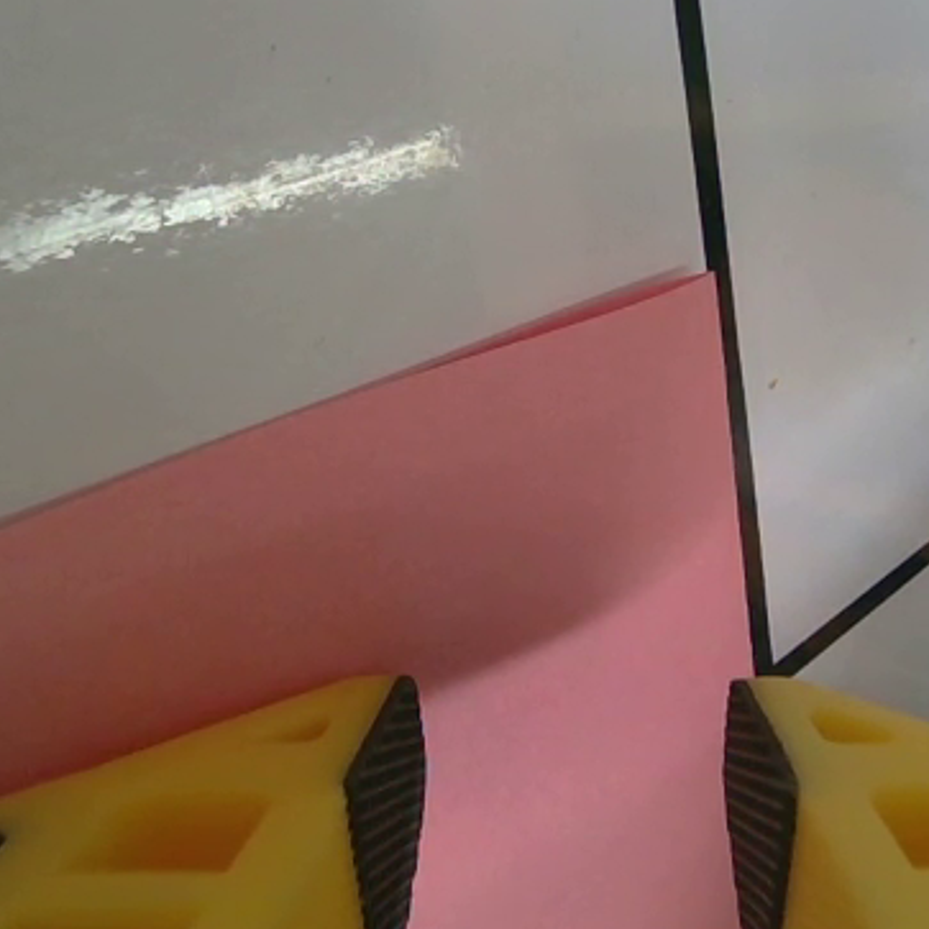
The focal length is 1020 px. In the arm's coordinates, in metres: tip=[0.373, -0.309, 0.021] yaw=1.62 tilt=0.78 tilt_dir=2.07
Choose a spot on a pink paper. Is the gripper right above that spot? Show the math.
Pink paper: at (497, 525)
Spot straight below the gripper: (496, 679)
Gap right in the image: about 0.000 m
Gap up in the image: about 0.016 m
Image right, in the arm's axes = (cos(yaw), sin(yaw)) = (cos(1.62), sin(1.62)) = (-0.049, 0.999)
Image up, in the arm's axes = (-sin(yaw), cos(yaw)) = (-0.999, -0.049)
Move = gap right * image right + gap up * image up = 0.000 * (-0.049, 0.999) + 0.016 * (-0.999, -0.049) = (-0.016, -0.001) m
Target = tip + move = (0.373, -0.309) + (-0.016, -0.001) = (0.357, -0.310) m
Distance to move = sqrt((-0.016)^2 + (-0.001)^2) = 0.016 m
Lined up (within 0.02 m)? 0.016 < 0.02, so yes
